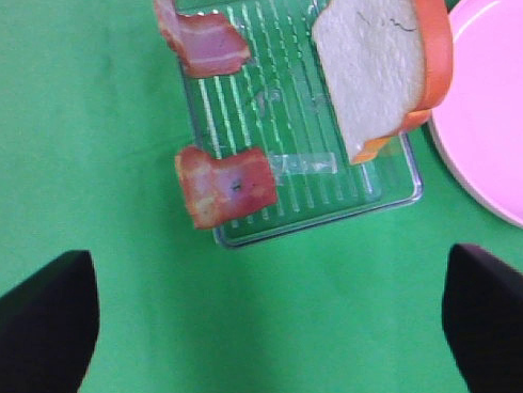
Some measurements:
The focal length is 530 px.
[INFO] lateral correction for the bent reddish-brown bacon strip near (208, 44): left
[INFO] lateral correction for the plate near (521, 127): right
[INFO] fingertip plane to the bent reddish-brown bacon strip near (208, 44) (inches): 11
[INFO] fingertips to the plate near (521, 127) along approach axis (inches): 11
